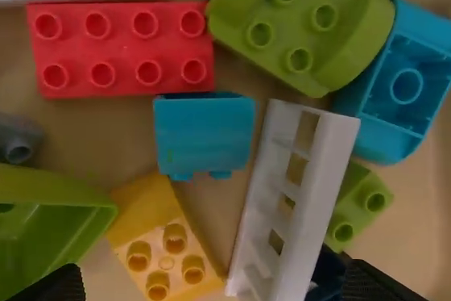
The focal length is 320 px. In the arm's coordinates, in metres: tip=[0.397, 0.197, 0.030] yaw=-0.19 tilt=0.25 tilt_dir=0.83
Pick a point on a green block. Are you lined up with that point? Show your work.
Green block: at (312, 27)
Going straight down, the gripper lands at: (200, 218)
Gap right in the image: about 0.038 m
Gap up in the image: about 0.077 m
Image right, in the arm's axes = (cos(yaw), sin(yaw)) = (cos(-0.19), sin(-0.19)) = (0.982, -0.189)
Image up, in the arm's axes = (-sin(yaw), cos(yaw)) = (0.189, 0.982)
Move = gap right * image right + gap up * image up = 0.038 * (0.982, -0.189) + 0.077 * (0.189, 0.982) = (0.052, 0.068) m
Goal = tip + move = (0.397, 0.197) + (0.052, 0.068) = (0.449, 0.265) m
Length of the move = sqrt(0.052^2 + 0.068^2) = 0.086 m
Lined up (within 0.02 m)? 0.086 >= 0.02, so no
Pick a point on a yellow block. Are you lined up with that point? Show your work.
Yellow block: at (166, 257)
Going straight down, the gripper lands at: (200, 218)
Gap right in the image: about -0.015 m
Gap up in the image: about -0.010 m
Image right, in the arm's axes = (cos(yaw), sin(yaw)) = (cos(-0.19), sin(-0.19)) = (0.982, -0.189)
Image up, in the arm's axes = (-sin(yaw), cos(yaw)) = (0.189, 0.982)
Move = gap right * image right + gap up * image up = -0.015 * (0.982, -0.189) + (-0.010) * (0.189, 0.982) = (-0.017, -0.007) m
Goal = tip + move = (0.397, 0.197) + (-0.017, -0.007) = (0.380, 0.190) m
Length of the move = sqrt((-0.017)^2 + (-0.007)^2) = 0.018 m
Lined up (within 0.02 m)? 0.018 < 0.02, so yes
